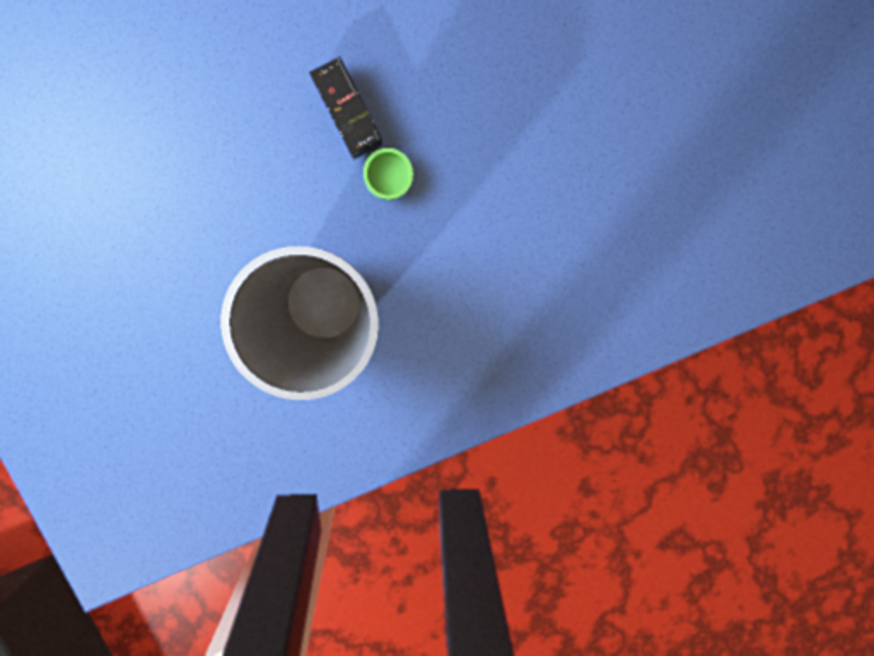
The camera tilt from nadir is 9°.
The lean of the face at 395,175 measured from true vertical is 90°.
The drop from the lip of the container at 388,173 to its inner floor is 0.017 m.
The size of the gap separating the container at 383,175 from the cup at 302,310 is 0.060 m.
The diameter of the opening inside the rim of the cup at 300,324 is 0.084 m.
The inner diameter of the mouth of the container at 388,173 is 0.033 m.
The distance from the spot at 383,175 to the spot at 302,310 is 0.128 m.
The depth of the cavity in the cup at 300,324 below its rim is 0.140 m.
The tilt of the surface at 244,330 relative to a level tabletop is 87°.
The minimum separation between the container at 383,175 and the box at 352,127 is 0.005 m.
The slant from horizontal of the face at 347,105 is 0°.
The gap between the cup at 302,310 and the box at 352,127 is 0.081 m.
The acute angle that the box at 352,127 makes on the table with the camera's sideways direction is 63°.
